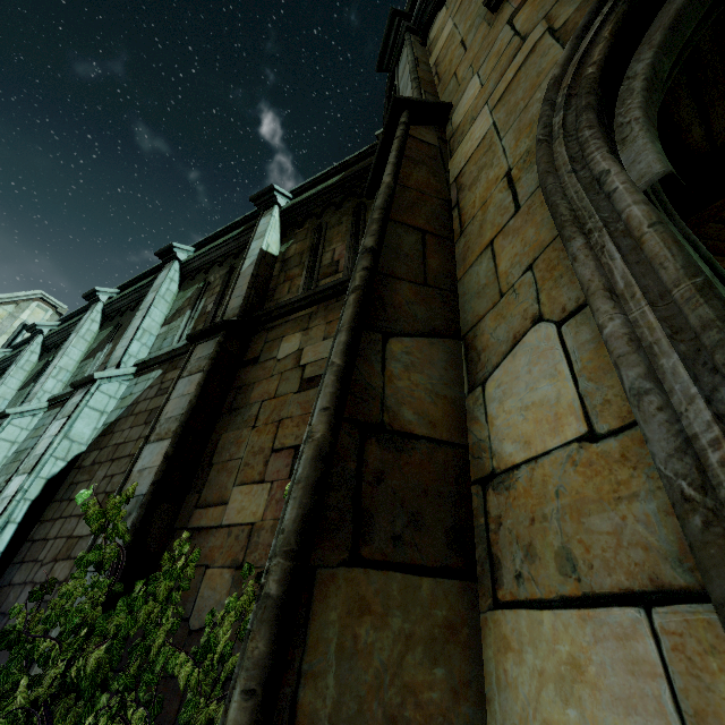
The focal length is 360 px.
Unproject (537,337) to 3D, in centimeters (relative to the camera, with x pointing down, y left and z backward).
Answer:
(-10, -70, -146)

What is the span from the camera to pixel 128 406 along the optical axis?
287 inches

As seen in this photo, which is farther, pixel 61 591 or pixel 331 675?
pixel 61 591

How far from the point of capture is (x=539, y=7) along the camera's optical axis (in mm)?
2734

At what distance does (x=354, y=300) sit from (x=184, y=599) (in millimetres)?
3784

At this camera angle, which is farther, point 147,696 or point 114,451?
point 114,451

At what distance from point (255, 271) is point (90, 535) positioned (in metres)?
5.10

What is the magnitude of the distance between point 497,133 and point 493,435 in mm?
2252

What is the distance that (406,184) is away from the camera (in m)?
2.88

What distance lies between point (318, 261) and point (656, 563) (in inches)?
273

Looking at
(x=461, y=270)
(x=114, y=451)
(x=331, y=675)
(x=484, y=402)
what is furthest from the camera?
(x=114, y=451)

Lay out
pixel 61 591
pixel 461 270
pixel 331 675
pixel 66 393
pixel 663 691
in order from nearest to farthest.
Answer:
pixel 663 691, pixel 331 675, pixel 461 270, pixel 61 591, pixel 66 393

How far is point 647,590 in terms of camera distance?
832 mm

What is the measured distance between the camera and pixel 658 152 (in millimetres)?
1571

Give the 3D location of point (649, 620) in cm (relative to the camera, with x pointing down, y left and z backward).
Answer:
(58, -64, -81)

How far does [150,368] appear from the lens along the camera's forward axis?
8008 mm

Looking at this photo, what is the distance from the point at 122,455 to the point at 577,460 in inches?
276

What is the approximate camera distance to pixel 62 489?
6.39 meters

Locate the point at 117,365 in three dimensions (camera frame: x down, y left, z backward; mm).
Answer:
(63, 5423, -8016)

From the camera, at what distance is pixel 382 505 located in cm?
136

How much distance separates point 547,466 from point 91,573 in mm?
4847

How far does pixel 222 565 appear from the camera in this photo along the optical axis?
375 centimetres
